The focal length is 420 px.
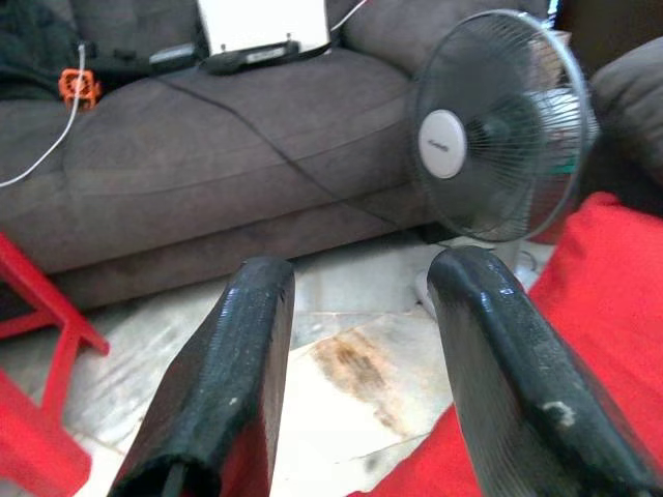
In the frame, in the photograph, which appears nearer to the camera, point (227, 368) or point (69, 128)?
point (227, 368)

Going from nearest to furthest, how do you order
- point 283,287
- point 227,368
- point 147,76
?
point 227,368, point 283,287, point 147,76

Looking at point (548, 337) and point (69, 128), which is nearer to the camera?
point (548, 337)

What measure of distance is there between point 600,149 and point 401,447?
0.51 meters

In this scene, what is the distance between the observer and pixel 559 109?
20.28 inches

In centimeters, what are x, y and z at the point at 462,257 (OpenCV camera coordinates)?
(2.9, 0.2, 9.4)

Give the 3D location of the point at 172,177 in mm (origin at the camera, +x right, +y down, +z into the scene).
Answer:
(-285, -123, 739)

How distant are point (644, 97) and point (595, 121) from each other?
6.1cm

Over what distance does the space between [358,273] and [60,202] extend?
610 millimetres

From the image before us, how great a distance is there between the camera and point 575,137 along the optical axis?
0.50 meters

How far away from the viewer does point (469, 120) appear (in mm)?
595

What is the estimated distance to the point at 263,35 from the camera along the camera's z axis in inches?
37.19

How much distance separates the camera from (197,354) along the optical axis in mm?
63

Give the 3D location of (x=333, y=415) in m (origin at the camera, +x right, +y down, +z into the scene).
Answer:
(-0.001, 0.290, 0.721)

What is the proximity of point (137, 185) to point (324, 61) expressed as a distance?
0.47 meters

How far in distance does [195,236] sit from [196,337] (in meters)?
0.79

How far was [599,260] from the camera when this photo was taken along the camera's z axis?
37.8 cm

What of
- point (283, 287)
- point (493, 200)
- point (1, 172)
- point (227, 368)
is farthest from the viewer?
point (1, 172)

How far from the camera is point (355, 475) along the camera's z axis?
0.64m

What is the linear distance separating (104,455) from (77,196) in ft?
1.45

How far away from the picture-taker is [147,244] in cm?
79.8

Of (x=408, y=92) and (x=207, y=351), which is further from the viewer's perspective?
(x=408, y=92)

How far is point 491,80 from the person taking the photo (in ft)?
1.86
